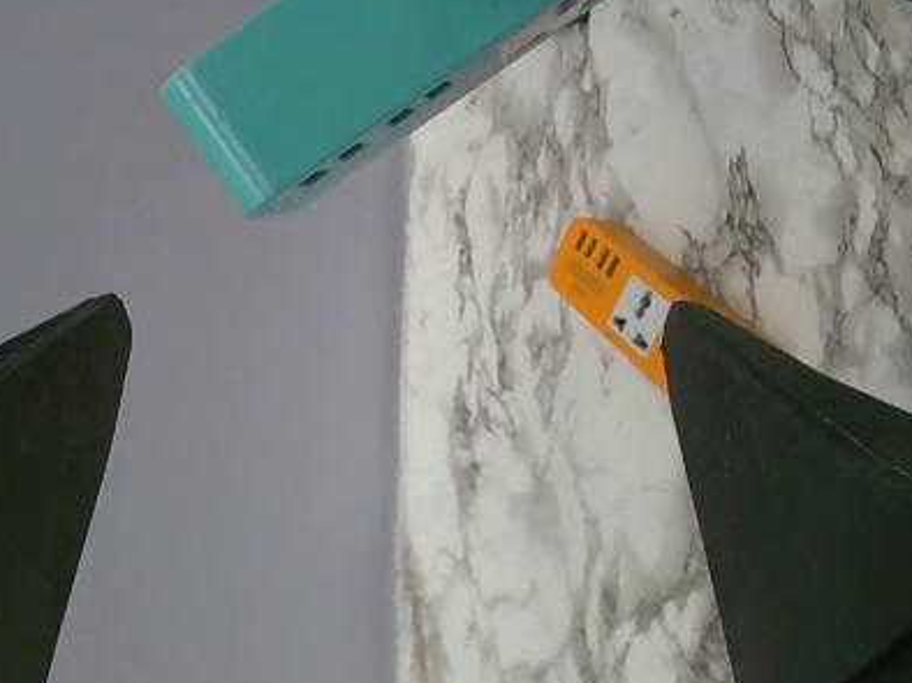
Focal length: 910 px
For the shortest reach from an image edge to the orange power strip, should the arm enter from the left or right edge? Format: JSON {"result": "right"}
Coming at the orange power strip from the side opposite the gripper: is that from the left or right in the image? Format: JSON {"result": "right"}
